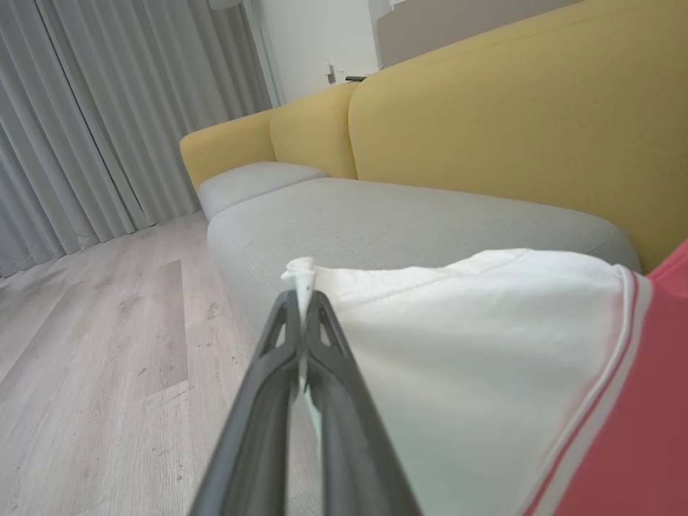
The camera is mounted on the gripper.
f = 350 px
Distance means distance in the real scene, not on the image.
The direct distance between the point at (169, 271) and the point at (82, 37) works out to 2.22 m.
The camera is separated from the point at (16, 51) by 2.34 m.
Relative to the camera, the point at (112, 282) is deeper than the point at (478, 128) by 1.03 m.
The point at (478, 128) lies at a distance from the point at (16, 51) of about 3.41 m.
